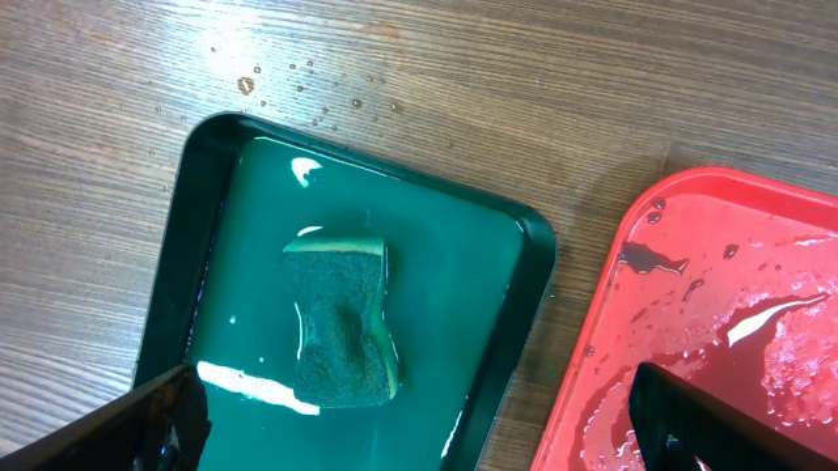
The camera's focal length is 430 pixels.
how far left or right do the fingers have to go to be in line with the red tray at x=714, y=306 Answer: Right: 17.0 cm
Could you tell me how far to the left or right the sponge is from the fingers? Answer: Left: 3.9 cm
What's the along-axis gap between the gripper tips and the red tray? Answer: 13.0 cm
